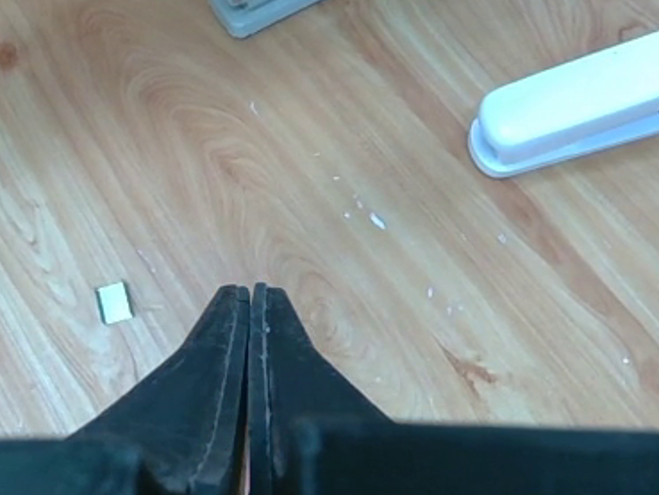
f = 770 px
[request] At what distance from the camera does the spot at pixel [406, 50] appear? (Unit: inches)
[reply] 14.6 inches
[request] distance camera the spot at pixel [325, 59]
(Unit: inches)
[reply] 14.4 inches
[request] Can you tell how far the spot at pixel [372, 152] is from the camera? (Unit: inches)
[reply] 13.9 inches
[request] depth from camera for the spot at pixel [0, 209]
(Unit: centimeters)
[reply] 33.4 centimeters
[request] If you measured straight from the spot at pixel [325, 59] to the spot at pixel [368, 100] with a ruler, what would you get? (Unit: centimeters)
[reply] 3.0 centimeters
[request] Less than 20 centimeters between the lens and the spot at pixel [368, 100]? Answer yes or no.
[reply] no
